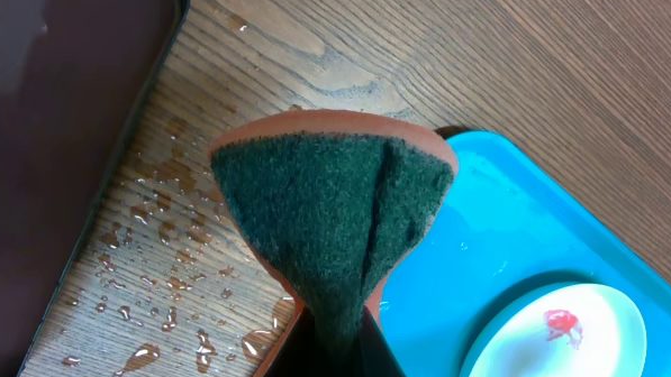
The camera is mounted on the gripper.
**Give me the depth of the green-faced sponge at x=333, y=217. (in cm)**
7.5 centimeters

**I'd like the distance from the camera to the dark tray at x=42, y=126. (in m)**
0.189 meters

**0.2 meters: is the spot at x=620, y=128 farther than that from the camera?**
yes

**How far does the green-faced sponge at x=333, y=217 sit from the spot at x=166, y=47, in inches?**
6.7 inches

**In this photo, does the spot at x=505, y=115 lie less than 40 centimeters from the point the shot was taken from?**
yes

